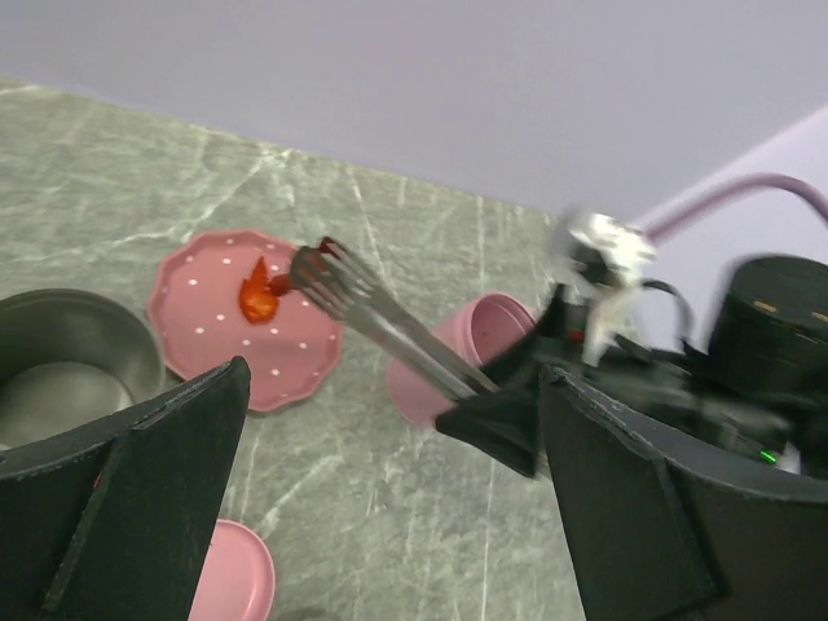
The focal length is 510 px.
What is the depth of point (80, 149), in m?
0.502
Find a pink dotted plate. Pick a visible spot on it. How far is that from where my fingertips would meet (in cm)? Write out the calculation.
Where the fingertips would meet: pixel (392, 374), depth ≈ 14.9 cm
Pink dotted plate: pixel (291, 349), depth ≈ 53.3 cm
Ahead = object depth - fingertip depth = 53.3 - 14.9 = 38.4 cm
Right of the fingertips ≈ -12.1 cm
Down from the fingertips ≈ 2.0 cm
Distance = sqrt(ahead^2 + right^2 + down^2) = sqrt(38.4^2 + (-12.1)^2 + 2.0^2) = 40.3 cm
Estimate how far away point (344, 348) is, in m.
0.581
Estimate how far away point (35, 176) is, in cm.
46.9
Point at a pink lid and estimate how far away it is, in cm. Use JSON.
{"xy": [237, 585], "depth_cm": 42.1}
